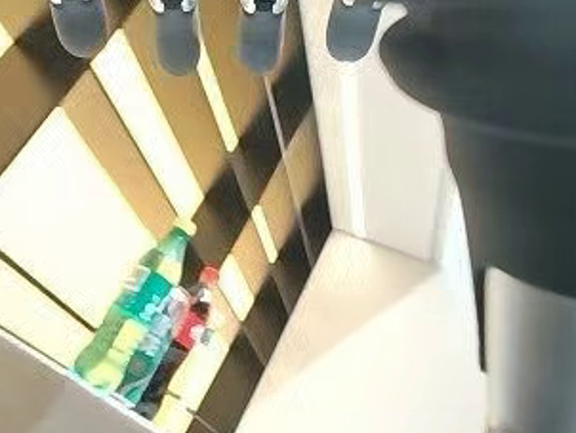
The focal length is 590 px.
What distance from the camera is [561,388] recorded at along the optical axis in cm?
7.6

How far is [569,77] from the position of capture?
0.058 meters

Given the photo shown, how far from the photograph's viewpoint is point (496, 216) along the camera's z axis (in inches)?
2.75

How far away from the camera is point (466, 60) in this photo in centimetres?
6.2

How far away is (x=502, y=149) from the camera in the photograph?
6.5 centimetres

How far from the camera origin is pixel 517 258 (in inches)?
2.78

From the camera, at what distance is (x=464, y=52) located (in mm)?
62

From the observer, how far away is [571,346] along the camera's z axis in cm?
7.2

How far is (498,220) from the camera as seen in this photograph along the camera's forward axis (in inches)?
2.74
